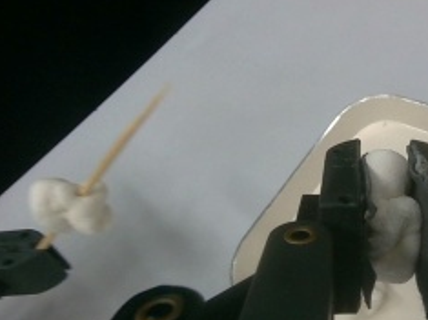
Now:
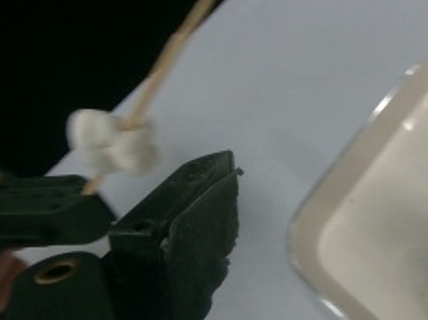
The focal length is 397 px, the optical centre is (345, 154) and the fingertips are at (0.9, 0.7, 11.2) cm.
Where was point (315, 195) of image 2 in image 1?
[255, 229]
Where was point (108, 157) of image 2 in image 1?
[65, 220]
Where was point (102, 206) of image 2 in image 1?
[57, 258]
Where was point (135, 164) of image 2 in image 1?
[90, 226]
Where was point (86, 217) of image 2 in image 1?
[39, 270]
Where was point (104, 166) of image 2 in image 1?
[61, 227]
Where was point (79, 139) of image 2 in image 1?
[38, 206]
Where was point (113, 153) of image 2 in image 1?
[70, 217]
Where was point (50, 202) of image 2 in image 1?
[2, 258]
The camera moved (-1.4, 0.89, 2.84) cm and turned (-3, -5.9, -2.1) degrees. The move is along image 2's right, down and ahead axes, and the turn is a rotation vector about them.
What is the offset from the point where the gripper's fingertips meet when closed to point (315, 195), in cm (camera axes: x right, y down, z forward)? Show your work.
Same point in image 1: (255, 229)
Lens distortion: small
Without the rotation = (255, 229) rotated by (3, 5.9, 2.1) degrees = (295, 204)
Shift in x = 295 − 315 = -20 px
Pixels from centre = 295 − 345 = -50 px
Depth = (focal length × move right − pixels from centre × move ahead) / shift = (397 × (-1.4) − (-50) × 2.84) / (-20) = (-555.8 − (-142)) / (-20) = -413.8 / (-20) = 20.7 cm
Right of the camera = (x − centre x) × depth / focal length = (315 − 345) × 20.7 / 397 = -1.6 cm
Down from the camera = (y − centre y) × depth / focal length = (195 − 154) × 20.7 / 397 = 2.1 cm
Offset = (right, down, depth) − fingertips = (-1.6, 2.1, 20.7) − (0.9, 0.7, 11.2) = (-2.5, 1.4, 9.5) cm
Between the fingers? no
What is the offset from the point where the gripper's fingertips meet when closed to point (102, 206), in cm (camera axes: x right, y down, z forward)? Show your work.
Same point in image 1: (57, 258)
Lens distortion: small, but the shift is too small to rely on once the turn is undone
Depth by eye ≈ 15.3 cm
Right of the camera = (x − centre x) × depth / focal length = (102 − 345) × 15.3 / 397 = -9.4 cm
Down from the camera = (y − centre y) × depth / focal length = (206 − 154) × 15.3 / 397 = 2.0 cm
Offset = (right, down, depth) − fingertips = (-9.4, 2.0, 15.3) − (0.9, 0.7, 11.2) = (-10.3, 1.3, 4.1) cm
Between the fingers? no
